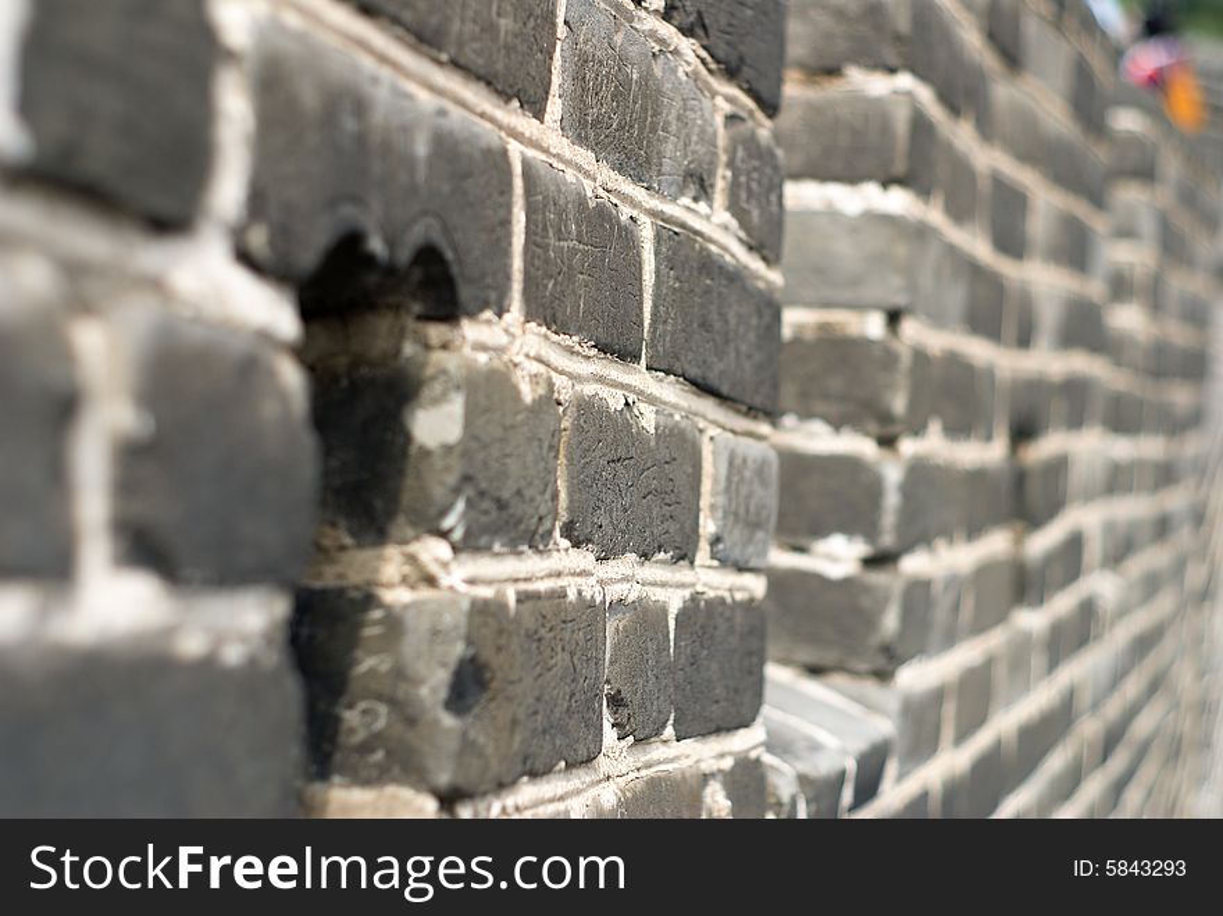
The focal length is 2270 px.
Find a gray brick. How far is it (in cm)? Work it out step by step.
Pixel: (449, 687)
Edge pixels: (307, 684), (599, 690)
Size in pixels = sqrt((599 - 307)^2 + (690 - 684)^2) = 292 px
Real size ≈ 25.0 cm
Distance from the camera = focal length * real size / size in pixels = 2270 * 25.0 / 292 = 194.3 cm
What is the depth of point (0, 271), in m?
1.475
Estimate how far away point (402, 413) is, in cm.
194.8
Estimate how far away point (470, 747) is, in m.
1.966
